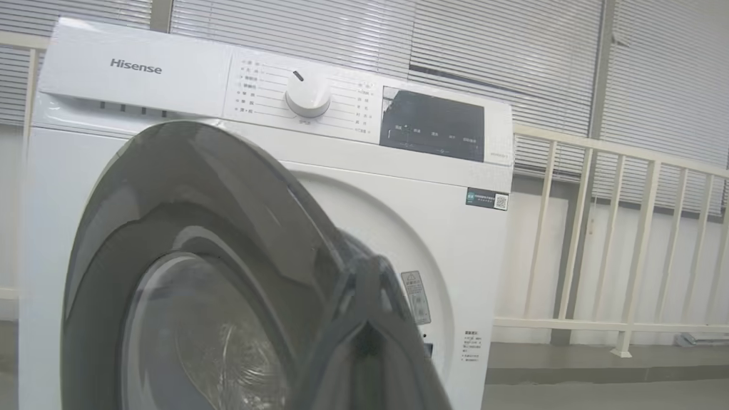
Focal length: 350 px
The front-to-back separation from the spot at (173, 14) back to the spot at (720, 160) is 44 centimeters.
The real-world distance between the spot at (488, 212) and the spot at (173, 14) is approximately 151 centimeters.
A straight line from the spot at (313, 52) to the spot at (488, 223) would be 128 centimeters long.
